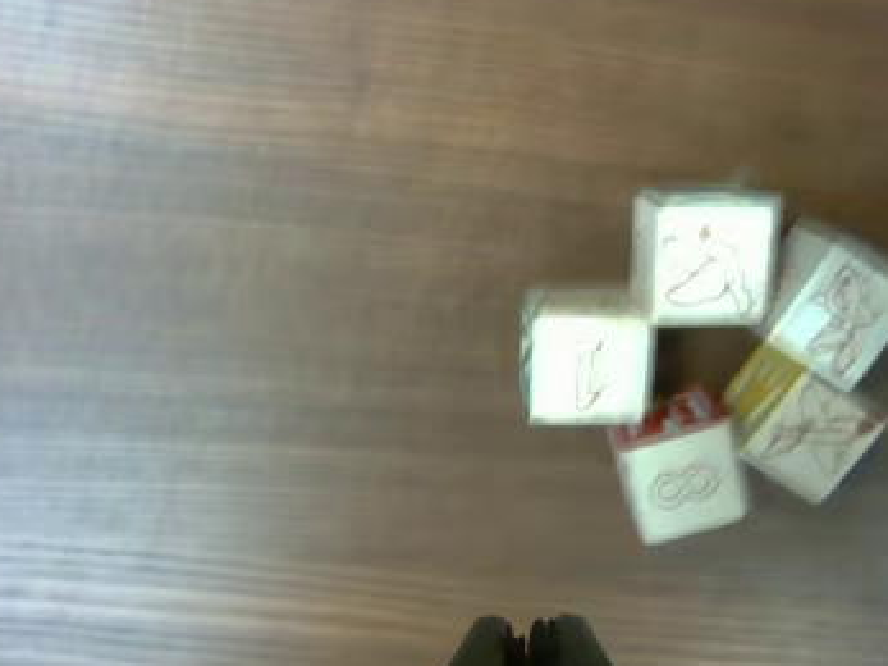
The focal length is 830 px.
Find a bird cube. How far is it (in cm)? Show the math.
Position in the image: (674, 449)
Opposite edges: (663, 404), (698, 532)
Apparent span = √((698 − 663)² + (532 − 404)²) = 133 px
True span ≈ 3.6 cm
Depth = focal length × true span / apparent span = 830 × 3.6 / 133 = 22.5 cm
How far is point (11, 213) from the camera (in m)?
0.21
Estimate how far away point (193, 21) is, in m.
0.20
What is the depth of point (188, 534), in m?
0.25
